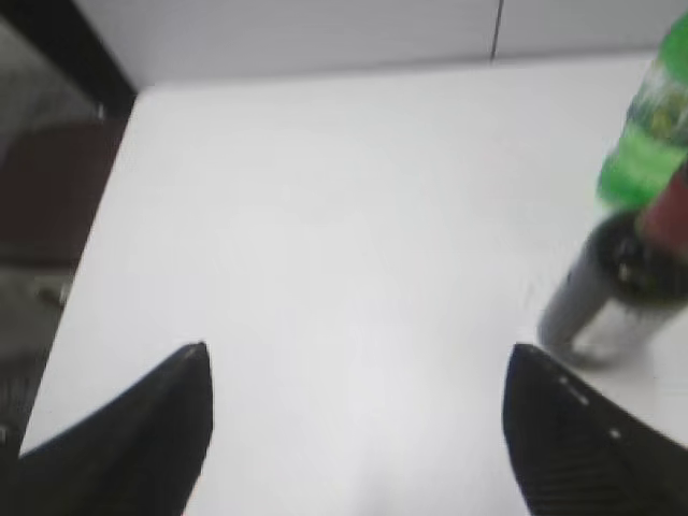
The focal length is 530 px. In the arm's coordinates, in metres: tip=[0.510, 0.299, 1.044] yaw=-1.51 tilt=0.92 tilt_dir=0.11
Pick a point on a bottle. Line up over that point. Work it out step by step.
Bottle: at (650, 151)
Spot straight below the gripper: (374, 511)
Gap right in the image: about 0.186 m
Gap up in the image: about 0.204 m
Image right, in the arm's axes = (cos(yaw), sin(yaw)) = (cos(-1.51), sin(-1.51)) = (0.061, -0.998)
Image up, in the arm's axes = (-sin(yaw), cos(yaw)) = (0.998, 0.061)
Move = gap right * image right + gap up * image up = 0.186 * (0.061, -0.998) + 0.204 * (0.998, 0.061) = (0.215, -0.173) m
Goal = tip + move = (0.510, 0.299) + (0.215, -0.173) = (0.725, 0.126) m
Distance to move = sqrt(0.215^2 + (-0.173)^2) = 0.276 m
Lined up to begin with (within 0.02 m)? 0.276 >= 0.02, so no
